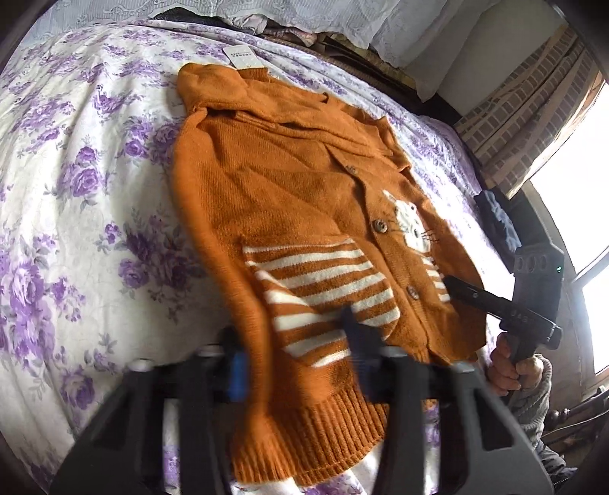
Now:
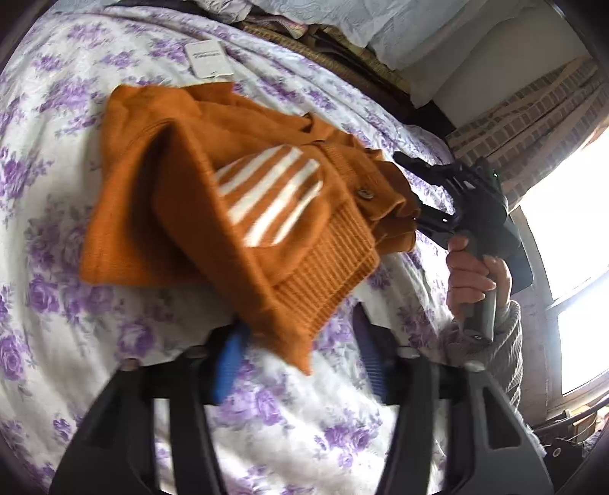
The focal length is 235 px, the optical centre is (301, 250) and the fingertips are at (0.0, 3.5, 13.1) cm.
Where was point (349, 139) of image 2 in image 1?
[359, 112]
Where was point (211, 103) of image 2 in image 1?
[253, 80]
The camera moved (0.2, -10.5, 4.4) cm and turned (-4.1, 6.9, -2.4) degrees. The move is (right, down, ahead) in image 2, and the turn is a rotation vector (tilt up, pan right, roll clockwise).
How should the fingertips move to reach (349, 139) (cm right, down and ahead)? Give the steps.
Same point in image 1: (359, 112)
Lens distortion: too large to triangulate
Depth by eye ≈ 28.1 cm
Right of the camera ≈ 6.5 cm
Down from the camera ≈ -14.7 cm
Offset = (right, down, depth) - fingertips = (6.5, -14.7, 28.1) - (0.0, 3.5, 13.1) = (6.5, -18.2, 15.0) cm
Would the fingertips close on that exact spot? no
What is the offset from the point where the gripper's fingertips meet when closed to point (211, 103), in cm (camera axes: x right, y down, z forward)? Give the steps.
Same point in image 1: (253, 80)
Lens distortion: too large to triangulate
Depth by eye ≈ 16.7 cm
Right of the camera ≈ -8.0 cm
Down from the camera ≈ -13.1 cm
Offset = (right, down, depth) - fingertips = (-8.0, -13.1, 16.7) - (0.0, 3.5, 13.1) = (-8.0, -16.6, 3.6) cm
Would the fingertips close on that exact spot? no
